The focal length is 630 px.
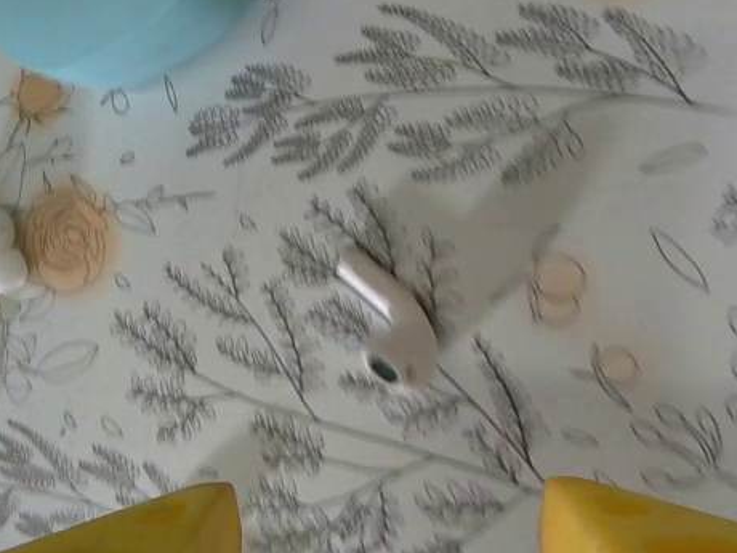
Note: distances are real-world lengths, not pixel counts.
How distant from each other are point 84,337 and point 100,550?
0.098 metres

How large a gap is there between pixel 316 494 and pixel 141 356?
54 millimetres

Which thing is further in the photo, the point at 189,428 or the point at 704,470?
the point at 189,428

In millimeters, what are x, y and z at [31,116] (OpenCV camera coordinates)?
(-86, -41, 161)

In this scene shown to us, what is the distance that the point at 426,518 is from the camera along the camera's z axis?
133 mm

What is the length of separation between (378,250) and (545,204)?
0.035 m

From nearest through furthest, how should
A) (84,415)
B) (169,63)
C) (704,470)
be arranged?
1. (704,470)
2. (169,63)
3. (84,415)

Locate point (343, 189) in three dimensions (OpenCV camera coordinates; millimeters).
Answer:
(-5, -19, 134)

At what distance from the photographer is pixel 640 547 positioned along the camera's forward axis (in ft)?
0.225

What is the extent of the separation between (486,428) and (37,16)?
0.406ft

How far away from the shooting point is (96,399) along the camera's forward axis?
0.524 ft

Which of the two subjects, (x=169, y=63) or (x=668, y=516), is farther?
(x=169, y=63)

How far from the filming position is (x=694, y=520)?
2.92 inches

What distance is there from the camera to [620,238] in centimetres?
11.7

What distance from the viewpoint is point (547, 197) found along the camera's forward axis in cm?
12.1

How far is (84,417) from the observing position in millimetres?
161

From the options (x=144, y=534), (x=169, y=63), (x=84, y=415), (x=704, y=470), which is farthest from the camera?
(x=84, y=415)

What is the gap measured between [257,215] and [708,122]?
9.3 cm

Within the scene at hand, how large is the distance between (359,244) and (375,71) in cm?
3.6

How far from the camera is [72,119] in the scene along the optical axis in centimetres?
15.7

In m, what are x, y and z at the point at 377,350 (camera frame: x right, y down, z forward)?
(0.002, 0.015, 0.130)

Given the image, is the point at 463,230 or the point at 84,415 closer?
the point at 463,230

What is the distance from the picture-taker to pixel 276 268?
0.141 metres
